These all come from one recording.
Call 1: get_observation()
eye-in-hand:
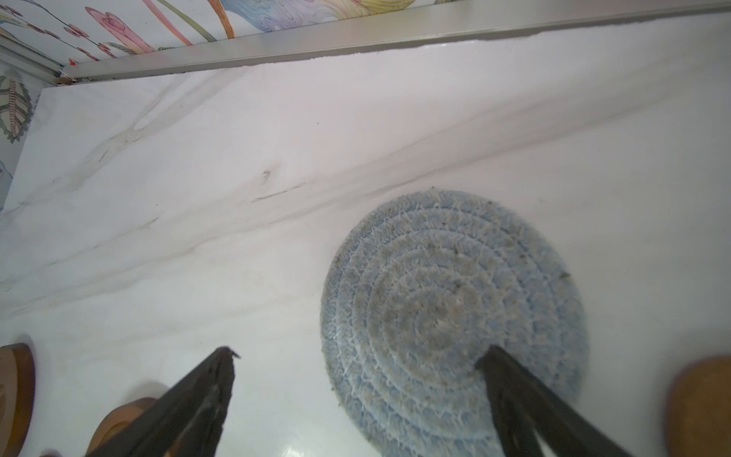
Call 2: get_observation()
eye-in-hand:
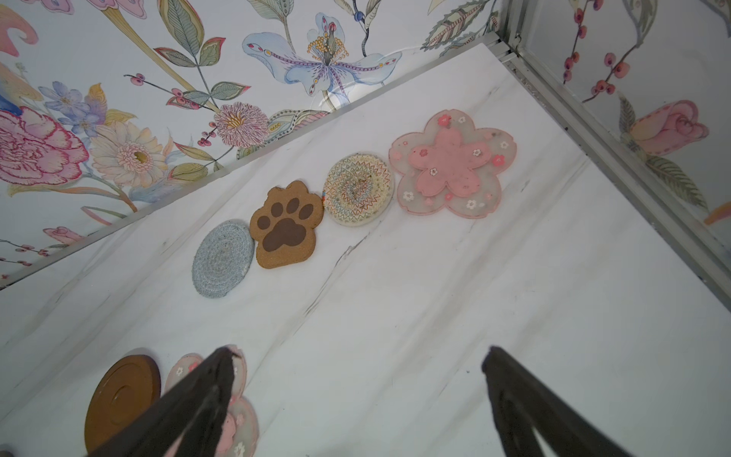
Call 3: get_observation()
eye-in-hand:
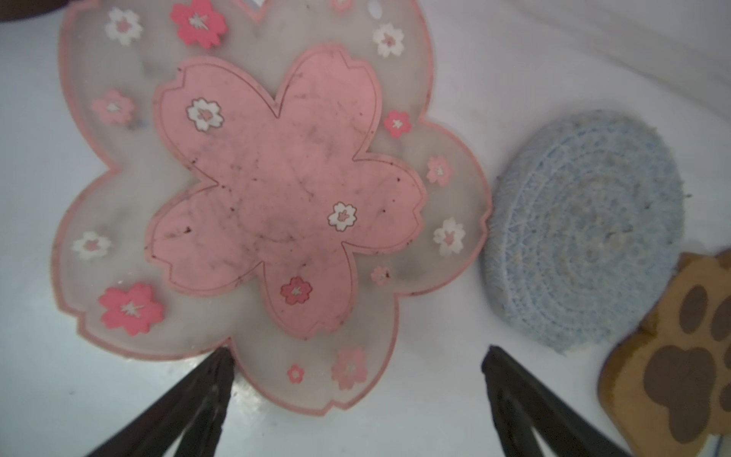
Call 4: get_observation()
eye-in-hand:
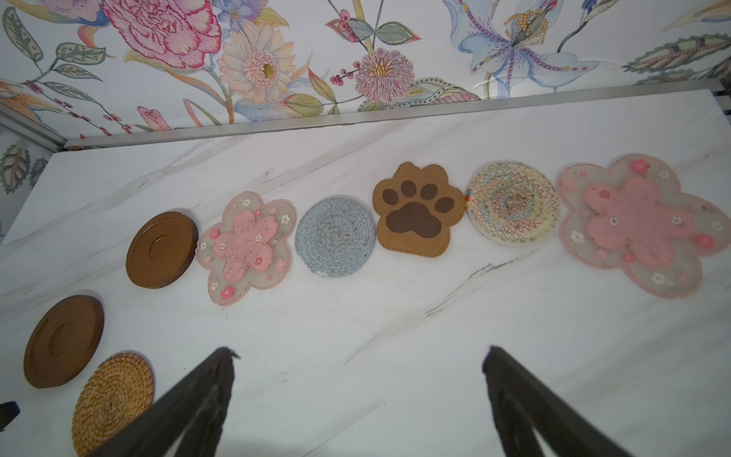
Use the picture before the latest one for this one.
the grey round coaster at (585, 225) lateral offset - right by 10.7 centimeters
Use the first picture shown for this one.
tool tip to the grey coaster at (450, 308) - 4.6 centimeters
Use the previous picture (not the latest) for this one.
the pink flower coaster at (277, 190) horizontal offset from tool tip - left by 2.7 centimeters
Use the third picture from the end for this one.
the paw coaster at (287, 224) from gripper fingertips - 29.2 centimeters
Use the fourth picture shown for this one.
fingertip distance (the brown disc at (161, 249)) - 40.5 centimeters
